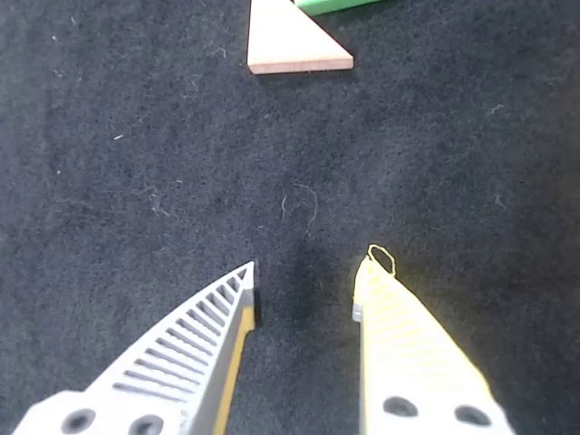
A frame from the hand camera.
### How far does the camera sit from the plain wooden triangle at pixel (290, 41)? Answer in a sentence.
The depth of the plain wooden triangle at pixel (290, 41) is 144 millimeters.

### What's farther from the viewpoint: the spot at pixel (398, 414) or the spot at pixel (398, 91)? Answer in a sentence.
Given the spot at pixel (398, 414) and the spot at pixel (398, 91), the farther one from the lens is the spot at pixel (398, 91).

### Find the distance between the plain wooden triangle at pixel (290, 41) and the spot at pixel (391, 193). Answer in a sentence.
Going straight from the plain wooden triangle at pixel (290, 41) to the spot at pixel (391, 193) covers 64 millimeters.

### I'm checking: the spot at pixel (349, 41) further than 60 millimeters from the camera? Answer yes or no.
yes

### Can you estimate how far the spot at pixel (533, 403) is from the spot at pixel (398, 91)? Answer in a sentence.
Between the spot at pixel (398, 91) and the spot at pixel (533, 403), the distance is 108 millimeters.

